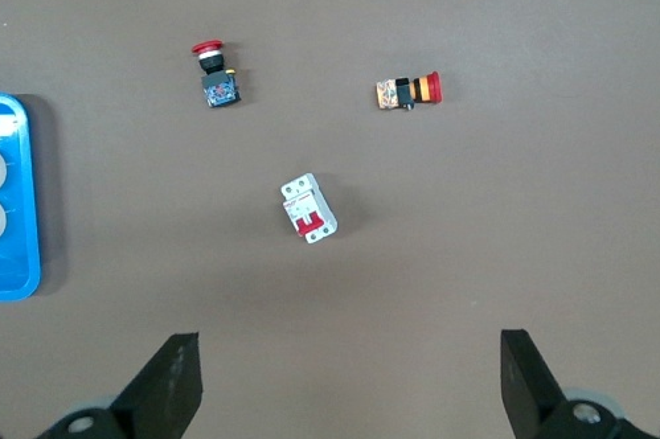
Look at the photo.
Would a 32 centimeters advance of the TCP along its approach vector fall short of the white circuit breaker? True or false? Answer: true
Sideways, where's the white circuit breaker compared to the fingertips? Answer: 7 centimeters to the left
